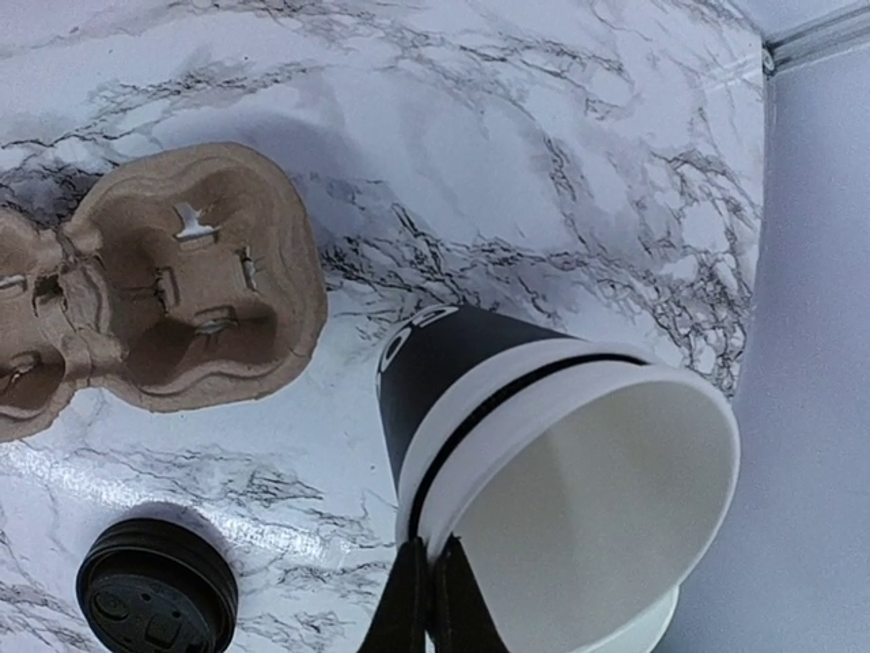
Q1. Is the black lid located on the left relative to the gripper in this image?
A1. yes

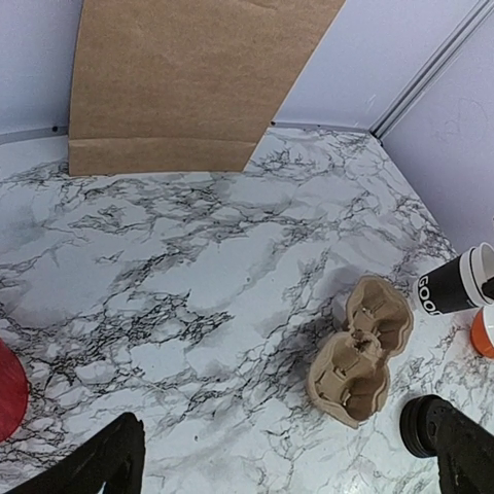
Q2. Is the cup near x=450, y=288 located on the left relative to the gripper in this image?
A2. no

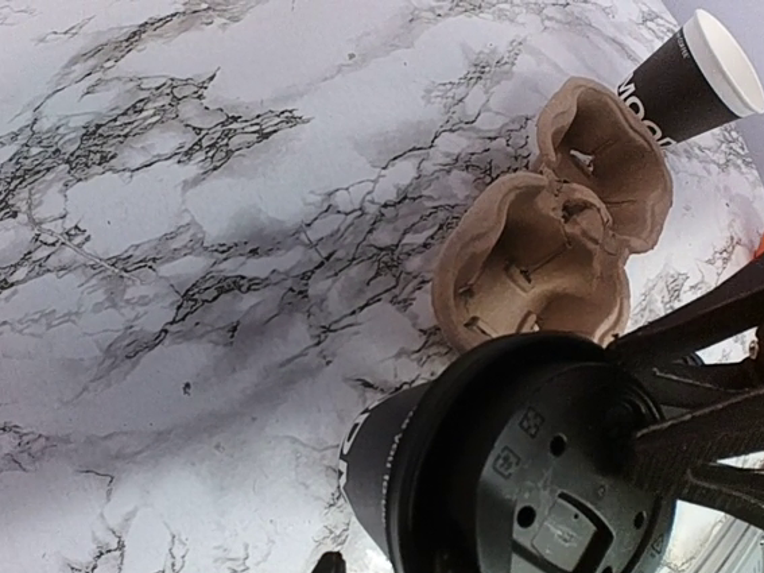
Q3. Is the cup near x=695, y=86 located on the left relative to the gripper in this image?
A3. no

